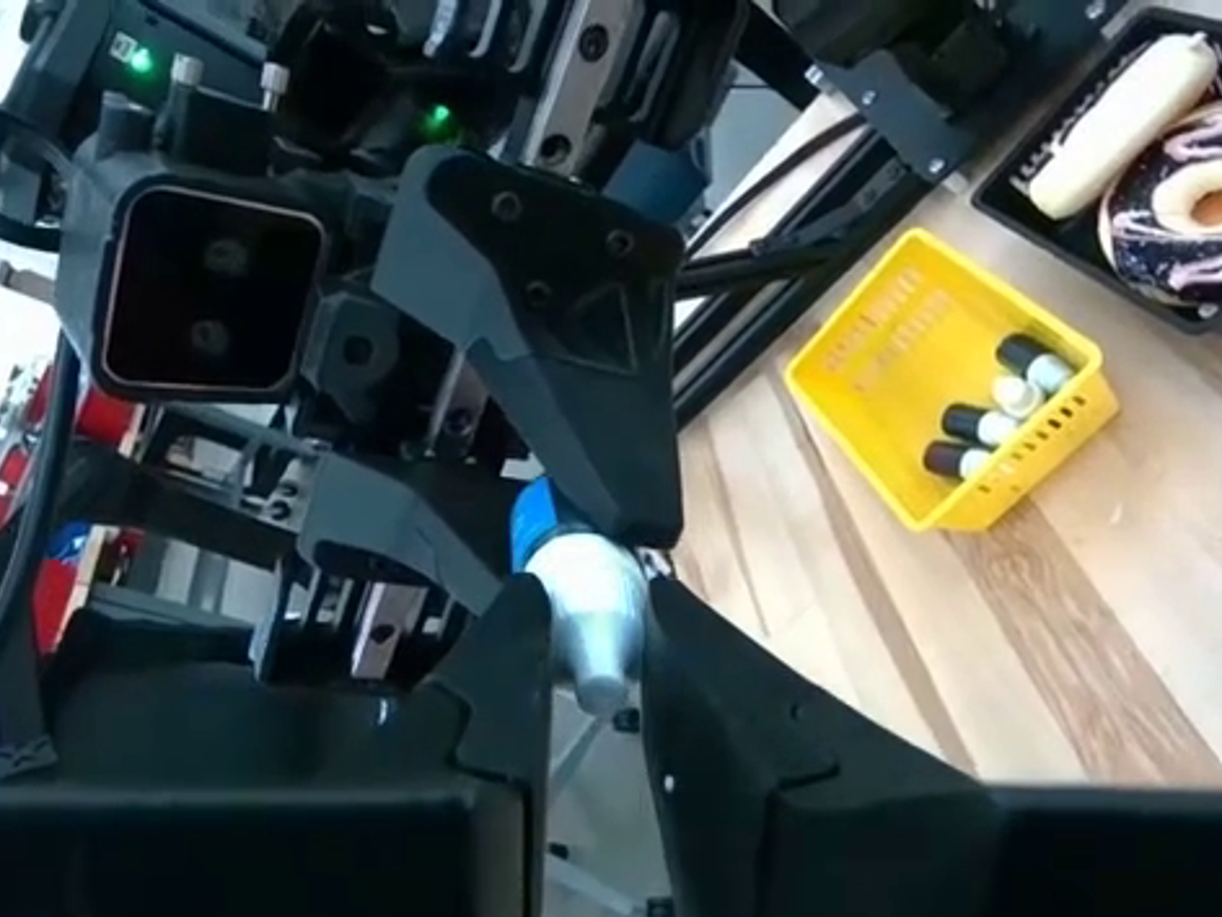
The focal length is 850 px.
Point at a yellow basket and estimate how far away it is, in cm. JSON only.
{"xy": [897, 361], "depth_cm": 51.1}
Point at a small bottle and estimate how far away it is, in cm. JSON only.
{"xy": [1029, 361], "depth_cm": 43.0}
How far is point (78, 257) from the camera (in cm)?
17.7
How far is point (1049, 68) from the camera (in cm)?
48.0
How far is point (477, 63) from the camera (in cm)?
17.9
